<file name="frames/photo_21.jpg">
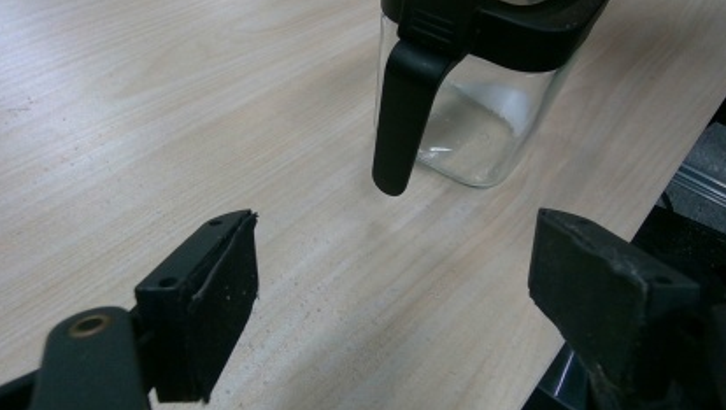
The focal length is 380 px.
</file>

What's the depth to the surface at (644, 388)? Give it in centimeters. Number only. 6.4
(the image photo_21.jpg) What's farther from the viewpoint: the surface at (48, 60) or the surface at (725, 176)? surface at (725, 176)
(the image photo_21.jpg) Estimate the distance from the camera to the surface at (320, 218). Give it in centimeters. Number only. 16.9
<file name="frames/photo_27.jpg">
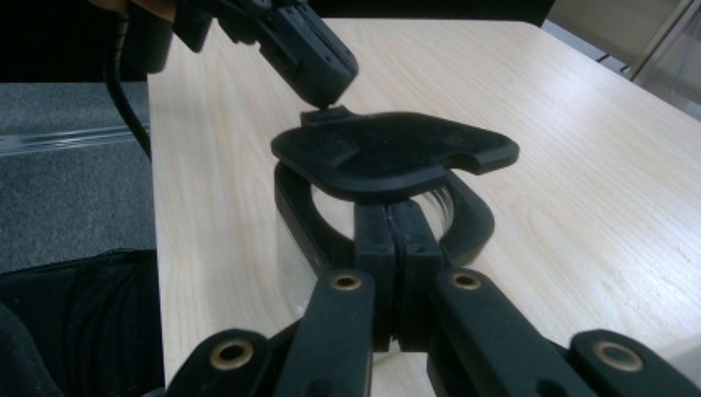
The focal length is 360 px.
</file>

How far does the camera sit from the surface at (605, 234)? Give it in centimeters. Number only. 27.0
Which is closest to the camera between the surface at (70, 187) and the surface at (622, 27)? surface at (70, 187)
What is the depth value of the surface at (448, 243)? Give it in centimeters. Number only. 12.1
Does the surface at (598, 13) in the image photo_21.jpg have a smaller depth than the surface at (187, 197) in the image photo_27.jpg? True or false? True.
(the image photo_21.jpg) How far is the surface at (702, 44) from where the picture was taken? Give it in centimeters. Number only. 27.4
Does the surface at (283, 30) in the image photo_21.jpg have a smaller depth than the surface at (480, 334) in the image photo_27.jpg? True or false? False.
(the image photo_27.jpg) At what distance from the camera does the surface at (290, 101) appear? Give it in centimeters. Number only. 32.8
